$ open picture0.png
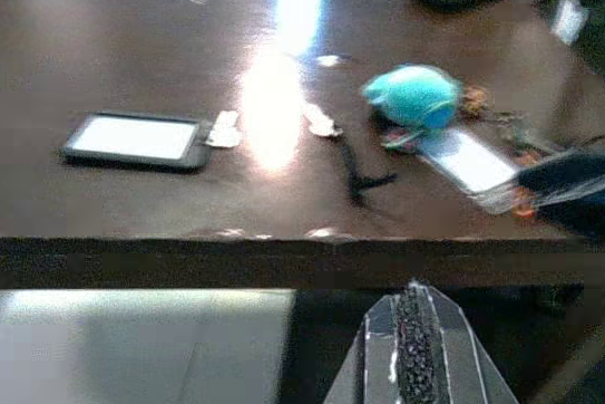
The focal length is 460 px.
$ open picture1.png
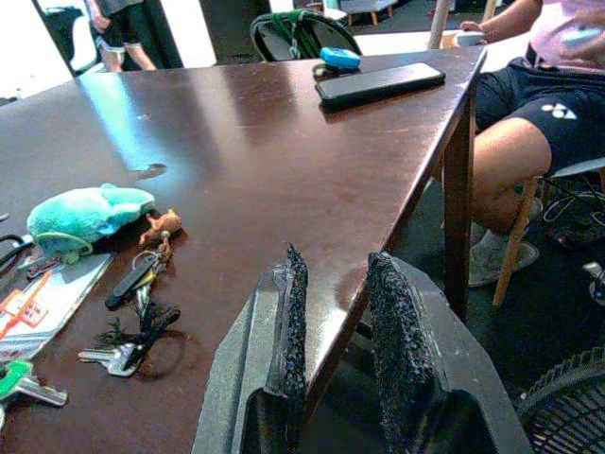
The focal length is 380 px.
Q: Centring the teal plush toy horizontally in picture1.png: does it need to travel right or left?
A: right
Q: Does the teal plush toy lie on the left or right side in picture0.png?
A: right
